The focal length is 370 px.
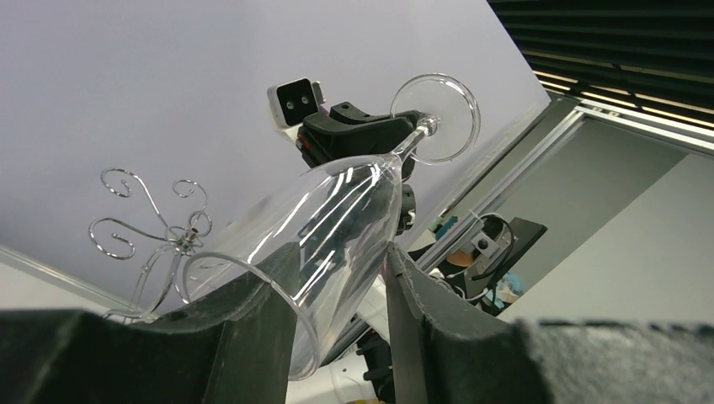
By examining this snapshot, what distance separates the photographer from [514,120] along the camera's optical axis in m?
0.862

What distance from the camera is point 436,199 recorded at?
90.5 cm

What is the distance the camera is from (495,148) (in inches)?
34.81

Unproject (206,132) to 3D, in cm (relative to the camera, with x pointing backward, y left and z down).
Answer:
(-68.3, 27.9, -13.9)

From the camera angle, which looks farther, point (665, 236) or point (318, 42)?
point (665, 236)

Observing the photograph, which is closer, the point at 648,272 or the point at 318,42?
the point at 318,42

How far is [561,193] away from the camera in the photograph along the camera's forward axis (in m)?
2.919

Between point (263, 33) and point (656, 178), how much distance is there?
295.5cm

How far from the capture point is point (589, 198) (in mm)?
2735

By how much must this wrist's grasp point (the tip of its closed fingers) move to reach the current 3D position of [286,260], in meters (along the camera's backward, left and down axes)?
(0.031, 0.017, 0.001)

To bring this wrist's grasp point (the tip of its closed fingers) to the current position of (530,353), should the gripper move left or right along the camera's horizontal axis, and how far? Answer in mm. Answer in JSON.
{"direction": "right", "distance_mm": 21}

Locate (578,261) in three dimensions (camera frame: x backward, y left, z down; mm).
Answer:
(-2501, -1550, 379)

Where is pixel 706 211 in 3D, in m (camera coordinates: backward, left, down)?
(-2.227, -2.176, 0.032)

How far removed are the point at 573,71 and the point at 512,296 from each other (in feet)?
7.036

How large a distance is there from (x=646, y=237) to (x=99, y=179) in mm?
2898

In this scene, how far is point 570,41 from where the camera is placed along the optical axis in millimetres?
2906

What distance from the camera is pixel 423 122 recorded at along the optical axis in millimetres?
279

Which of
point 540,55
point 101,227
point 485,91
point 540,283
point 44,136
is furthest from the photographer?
point 540,55

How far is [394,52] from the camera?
0.717 metres

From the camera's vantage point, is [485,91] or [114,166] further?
[485,91]

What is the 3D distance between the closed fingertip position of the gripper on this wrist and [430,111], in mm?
178

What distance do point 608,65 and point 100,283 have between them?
349.4cm

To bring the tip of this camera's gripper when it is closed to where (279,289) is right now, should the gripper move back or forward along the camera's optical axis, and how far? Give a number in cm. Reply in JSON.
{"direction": "back", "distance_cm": 4.5}

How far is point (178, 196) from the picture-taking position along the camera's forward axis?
0.722 meters

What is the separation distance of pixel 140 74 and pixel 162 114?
0.071m

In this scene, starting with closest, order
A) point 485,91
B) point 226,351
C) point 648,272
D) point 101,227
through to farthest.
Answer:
1. point 226,351
2. point 101,227
3. point 485,91
4. point 648,272

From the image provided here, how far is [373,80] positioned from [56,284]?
0.714m
